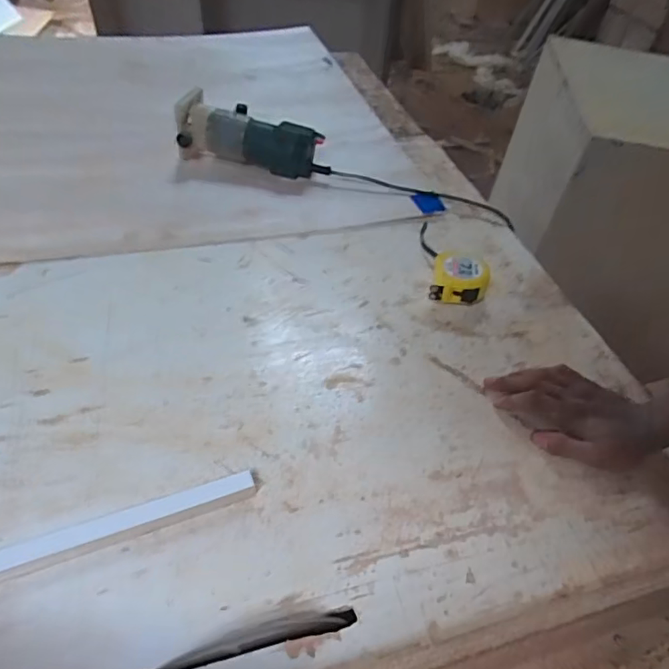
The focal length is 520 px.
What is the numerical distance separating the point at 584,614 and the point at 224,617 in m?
0.287

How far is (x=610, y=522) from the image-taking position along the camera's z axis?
487 millimetres

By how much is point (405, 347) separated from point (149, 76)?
3.200 ft

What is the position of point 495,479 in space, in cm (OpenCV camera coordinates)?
(16.3, 14.7, 50.8)

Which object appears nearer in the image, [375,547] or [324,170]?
[375,547]

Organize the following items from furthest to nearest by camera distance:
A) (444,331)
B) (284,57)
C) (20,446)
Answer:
(284,57) → (444,331) → (20,446)

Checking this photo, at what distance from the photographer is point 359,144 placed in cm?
100.6

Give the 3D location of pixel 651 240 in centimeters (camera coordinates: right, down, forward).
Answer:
(68.5, -19.9, 113.0)

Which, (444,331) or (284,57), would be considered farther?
(284,57)

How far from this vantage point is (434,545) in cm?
45.2

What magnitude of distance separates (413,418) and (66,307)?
0.434m

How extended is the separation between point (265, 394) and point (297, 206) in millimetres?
398

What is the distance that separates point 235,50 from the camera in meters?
1.339

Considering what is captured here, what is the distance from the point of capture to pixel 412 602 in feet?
1.355

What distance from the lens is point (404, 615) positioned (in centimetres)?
40.6

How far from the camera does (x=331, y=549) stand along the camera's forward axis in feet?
1.452

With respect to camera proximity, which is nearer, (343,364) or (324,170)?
(343,364)

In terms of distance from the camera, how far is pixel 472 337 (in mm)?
662

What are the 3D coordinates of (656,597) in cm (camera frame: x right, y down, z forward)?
(27.4, 22.3, 41.6)

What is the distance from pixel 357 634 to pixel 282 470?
16.3 cm

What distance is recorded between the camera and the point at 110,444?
19.99 inches

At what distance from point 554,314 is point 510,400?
20.8 cm

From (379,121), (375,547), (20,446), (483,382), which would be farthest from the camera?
(379,121)
